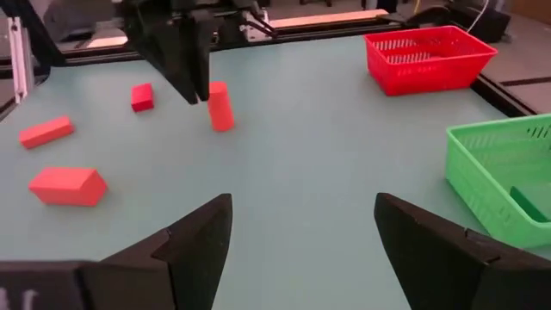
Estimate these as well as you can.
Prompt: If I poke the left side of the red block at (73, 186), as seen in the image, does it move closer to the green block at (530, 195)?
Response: yes

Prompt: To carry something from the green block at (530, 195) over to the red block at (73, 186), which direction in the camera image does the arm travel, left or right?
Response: left

